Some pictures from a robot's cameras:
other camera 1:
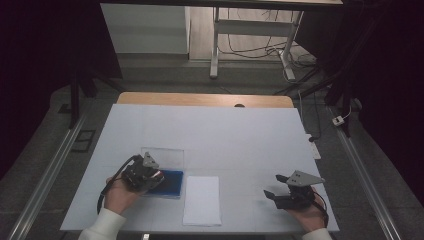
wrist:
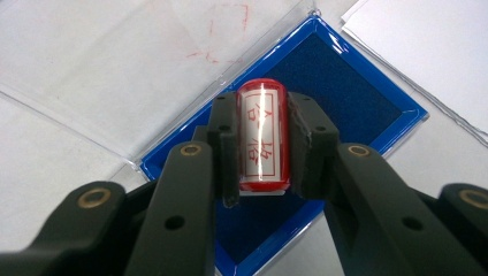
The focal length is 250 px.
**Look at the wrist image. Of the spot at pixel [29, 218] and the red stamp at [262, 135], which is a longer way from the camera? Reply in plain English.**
The spot at pixel [29, 218] is deeper.

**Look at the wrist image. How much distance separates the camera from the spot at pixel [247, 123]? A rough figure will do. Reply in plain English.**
It's about 106 mm away.

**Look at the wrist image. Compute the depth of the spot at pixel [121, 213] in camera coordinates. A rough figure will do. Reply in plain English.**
63 mm or so.

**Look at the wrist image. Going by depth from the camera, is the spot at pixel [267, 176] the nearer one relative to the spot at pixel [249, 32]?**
Yes.

